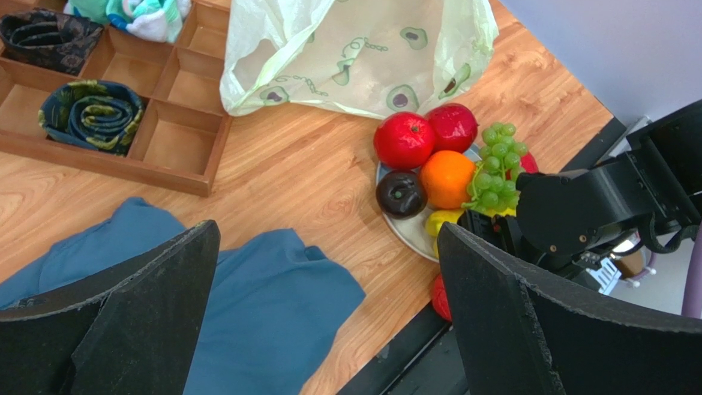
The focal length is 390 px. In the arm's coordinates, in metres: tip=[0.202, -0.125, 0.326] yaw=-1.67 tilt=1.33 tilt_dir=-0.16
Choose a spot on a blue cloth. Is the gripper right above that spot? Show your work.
Blue cloth: at (274, 305)
Going straight down, the gripper lands at: (265, 316)
Gap right in the image ~ 0.009 m
Gap up in the image ~ 0.011 m
Image right, in the arm's axes = (cos(yaw), sin(yaw)) = (cos(-1.67), sin(-1.67)) = (-0.099, -0.995)
Image up, in the arm's axes = (-sin(yaw), cos(yaw)) = (0.995, -0.099)
Move = gap right * image right + gap up * image up = 0.009 * (-0.099, -0.995) + 0.011 * (0.995, -0.099) = (0.010, -0.010) m
New position = tip + move = (0.202, -0.125) + (0.010, -0.010) = (0.212, -0.135) m
Distance to move = sqrt(0.010**2 + (-0.010)**2) = 0.014 m
Lined up (within 0.02 m)? 0.014 < 0.02, so yes
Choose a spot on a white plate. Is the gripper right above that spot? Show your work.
White plate: at (399, 230)
Going straight down, the gripper lands at: (265, 316)
Gap right in the image ~ 0.169 m
Gap up in the image ~ 0.118 m
Image right, in the arm's axes = (cos(yaw), sin(yaw)) = (cos(-1.67), sin(-1.67)) = (-0.099, -0.995)
Image up, in the arm's axes = (-sin(yaw), cos(yaw)) = (0.995, -0.099)
Move = gap right * image right + gap up * image up = 0.169 * (-0.099, -0.995) + 0.118 * (0.995, -0.099) = (0.101, -0.180) m
New position = tip + move = (0.202, -0.125) + (0.101, -0.180) = (0.303, -0.305) m
Distance to move = sqrt(0.101**2 + (-0.180)**2) = 0.206 m
Lined up (within 0.02 m)? 0.206 >= 0.02, so no
